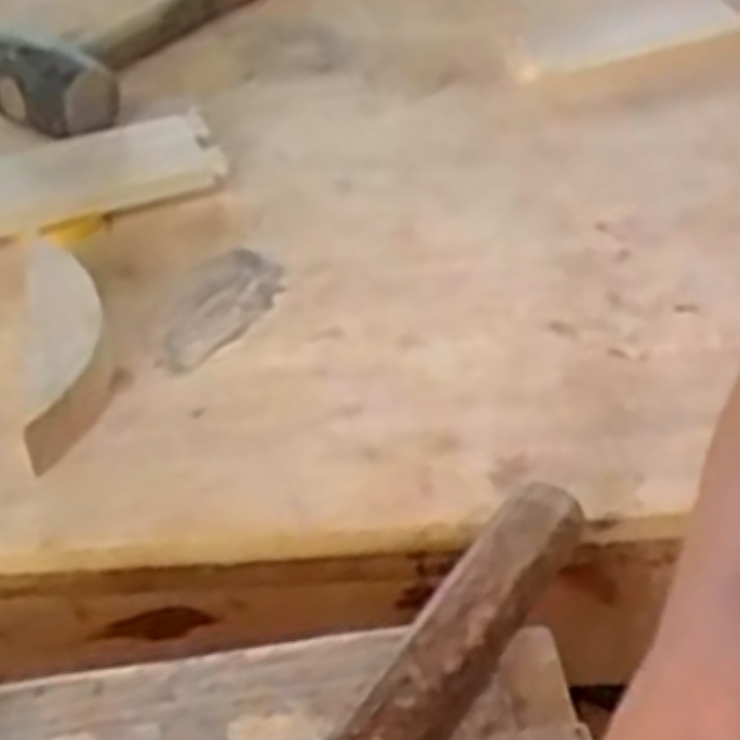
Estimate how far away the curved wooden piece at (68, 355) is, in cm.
77.2
